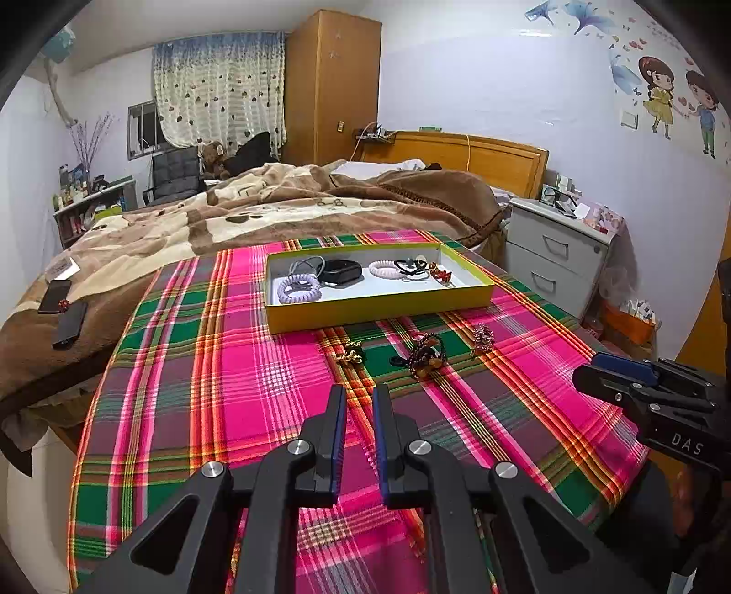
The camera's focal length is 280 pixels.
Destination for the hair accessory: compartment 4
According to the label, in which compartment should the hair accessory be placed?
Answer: The hair accessory should be placed in compartment 4.
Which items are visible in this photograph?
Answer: The photograph shows a plaid cloth, a shallow box holding hair ties, several loose hair accessories, a bed with blankets, a bedside cabinet, a wardrobe, a curtain and black gripper jaws.
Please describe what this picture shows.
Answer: The picture shows a bedroom in which black gripper jaws extend over a table covered with a colourful plaid cloth, with an open box and small hair accessories on it and a bed behind.
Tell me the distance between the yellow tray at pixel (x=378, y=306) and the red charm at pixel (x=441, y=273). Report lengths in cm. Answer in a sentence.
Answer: The Euclidean distance from the yellow tray at pixel (x=378, y=306) to the red charm at pixel (x=441, y=273) measures 14.8 cm.
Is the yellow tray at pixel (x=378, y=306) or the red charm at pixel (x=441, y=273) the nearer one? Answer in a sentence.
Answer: Comparing how far the yellow tray at pixel (x=378, y=306) and the red charm at pixel (x=441, y=273) are from the camera, the nearer is the yellow tray.
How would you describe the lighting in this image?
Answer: Bright, fairly even indoor lighting.
